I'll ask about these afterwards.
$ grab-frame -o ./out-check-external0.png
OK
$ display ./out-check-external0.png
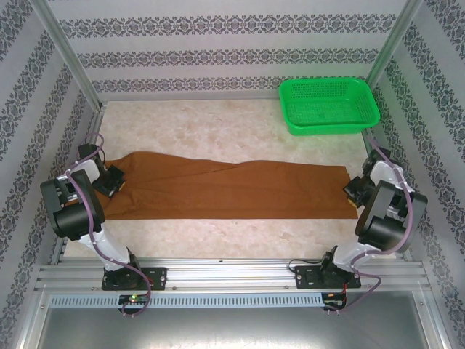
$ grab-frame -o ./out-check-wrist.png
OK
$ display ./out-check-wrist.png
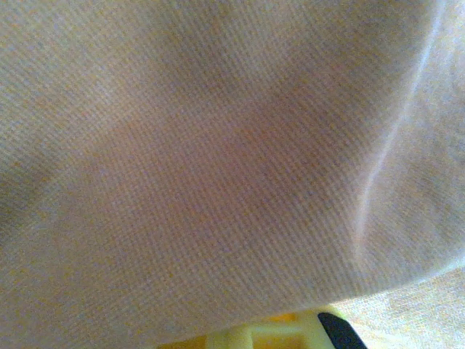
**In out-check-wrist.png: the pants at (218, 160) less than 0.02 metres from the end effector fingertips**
no

